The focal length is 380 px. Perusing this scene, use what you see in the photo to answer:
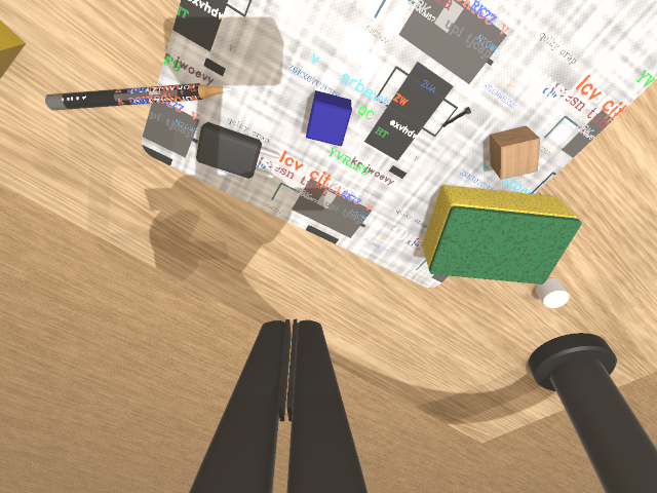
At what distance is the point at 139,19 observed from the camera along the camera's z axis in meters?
0.25

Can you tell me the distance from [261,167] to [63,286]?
174.1cm

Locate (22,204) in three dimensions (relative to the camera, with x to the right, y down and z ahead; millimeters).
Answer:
(-1131, -153, 1388)

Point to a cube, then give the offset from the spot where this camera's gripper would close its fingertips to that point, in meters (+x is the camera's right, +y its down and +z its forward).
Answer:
(514, 152), offset (0.145, -0.091, 0.161)

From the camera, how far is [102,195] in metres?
0.33

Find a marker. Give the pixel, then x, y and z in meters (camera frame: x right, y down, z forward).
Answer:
(131, 96), at (-0.139, -0.107, 0.267)

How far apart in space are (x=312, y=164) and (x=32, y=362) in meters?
2.38

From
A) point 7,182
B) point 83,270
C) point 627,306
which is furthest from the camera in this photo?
point 83,270

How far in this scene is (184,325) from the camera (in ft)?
5.85

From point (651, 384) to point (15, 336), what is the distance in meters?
3.29

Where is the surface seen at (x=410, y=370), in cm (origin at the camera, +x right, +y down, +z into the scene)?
(10.4, 15.8, 48.1)

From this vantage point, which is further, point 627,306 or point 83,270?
point 83,270

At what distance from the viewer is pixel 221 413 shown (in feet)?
7.46

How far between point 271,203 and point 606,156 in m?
0.28

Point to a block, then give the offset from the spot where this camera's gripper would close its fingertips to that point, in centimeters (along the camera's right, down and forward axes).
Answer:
(329, 118), offset (1.1, -11.1, 14.8)

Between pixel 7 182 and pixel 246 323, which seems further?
pixel 246 323

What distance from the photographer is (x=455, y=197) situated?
0.30 m

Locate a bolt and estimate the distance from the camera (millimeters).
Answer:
[459, 116], 279 millimeters

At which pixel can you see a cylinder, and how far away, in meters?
(552, 293), 0.367 meters

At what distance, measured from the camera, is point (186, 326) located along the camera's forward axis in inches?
70.39

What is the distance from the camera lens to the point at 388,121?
0.29 m

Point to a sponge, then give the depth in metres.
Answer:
[497, 234], 0.299 metres

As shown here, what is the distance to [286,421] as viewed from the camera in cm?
232.0
